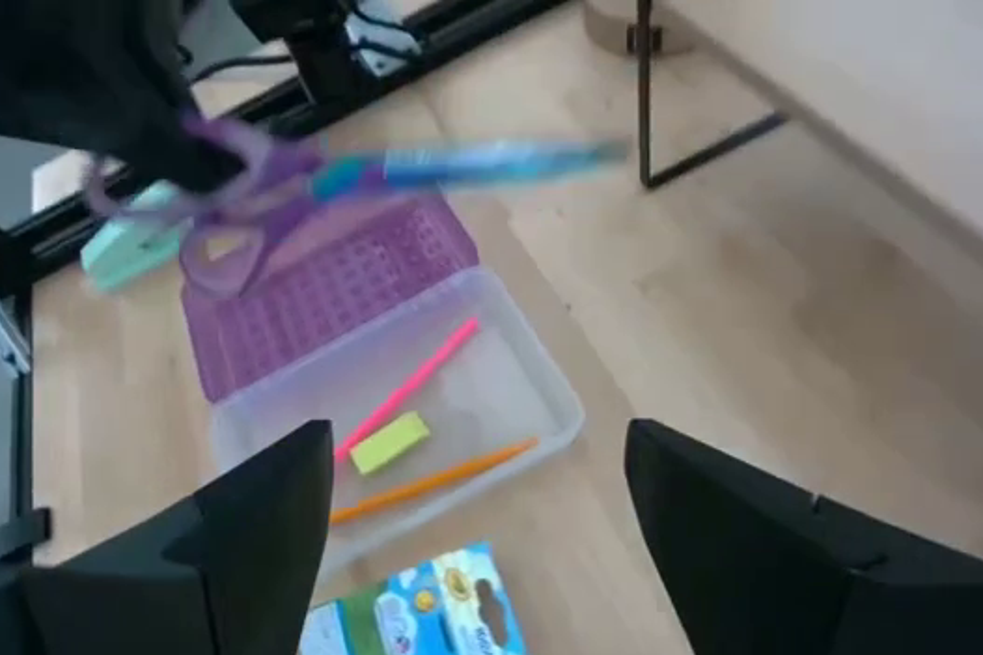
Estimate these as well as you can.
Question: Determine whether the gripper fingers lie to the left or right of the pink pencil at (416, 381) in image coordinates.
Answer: right

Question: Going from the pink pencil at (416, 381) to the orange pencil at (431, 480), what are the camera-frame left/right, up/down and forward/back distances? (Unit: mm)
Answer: 9 right, 57 down, 39 back

